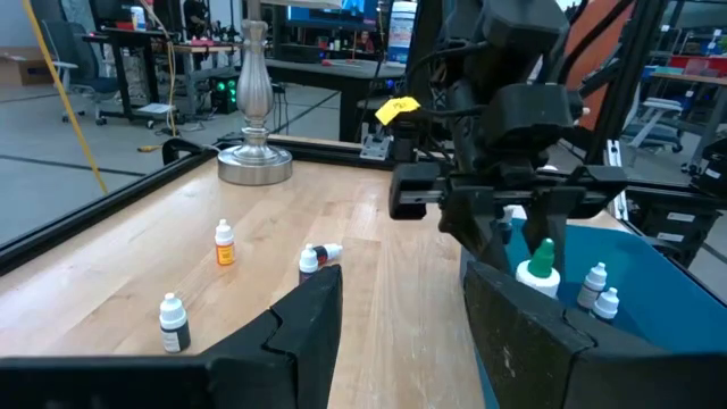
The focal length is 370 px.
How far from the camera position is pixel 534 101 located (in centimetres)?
24.2

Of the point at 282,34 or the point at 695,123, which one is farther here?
the point at 695,123

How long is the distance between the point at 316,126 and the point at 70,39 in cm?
247.5

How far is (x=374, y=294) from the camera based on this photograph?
37.0 cm

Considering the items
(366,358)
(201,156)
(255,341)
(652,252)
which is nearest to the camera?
(255,341)

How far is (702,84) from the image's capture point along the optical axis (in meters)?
3.361

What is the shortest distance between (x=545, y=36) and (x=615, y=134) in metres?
0.505

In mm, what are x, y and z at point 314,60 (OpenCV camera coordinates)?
(-174, -490, 1219)

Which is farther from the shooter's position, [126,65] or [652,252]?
[126,65]

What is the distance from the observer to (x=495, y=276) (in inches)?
3.65

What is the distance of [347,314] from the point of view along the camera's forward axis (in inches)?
13.38

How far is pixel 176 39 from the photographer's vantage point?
3697 mm

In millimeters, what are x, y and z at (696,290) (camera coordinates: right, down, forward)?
(271, 67, 298)

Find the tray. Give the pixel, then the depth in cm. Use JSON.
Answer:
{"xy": [642, 273], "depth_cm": 36.2}

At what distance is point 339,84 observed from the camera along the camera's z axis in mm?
1092

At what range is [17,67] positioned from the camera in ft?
14.689

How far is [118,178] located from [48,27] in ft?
6.828

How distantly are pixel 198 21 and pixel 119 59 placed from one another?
881 mm
